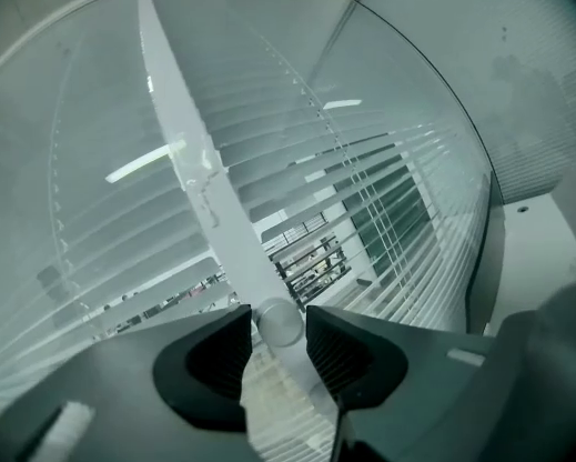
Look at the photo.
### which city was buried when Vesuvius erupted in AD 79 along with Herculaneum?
Pompeii was buried along with Herculaneum.

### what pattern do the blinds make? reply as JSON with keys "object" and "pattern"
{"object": "blinds", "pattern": "parallel stripes"}

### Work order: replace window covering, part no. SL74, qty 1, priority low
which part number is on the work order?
SL74

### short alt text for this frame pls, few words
Gripper in front of slatted blinds

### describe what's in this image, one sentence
A wide-angle gripper view with dark fingers at the bottom, a long pale bar with a round end running up from between them, and slatted blinds behind it with a room partly visible through the gaps.

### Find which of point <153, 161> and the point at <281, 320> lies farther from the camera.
Point <153, 161>.

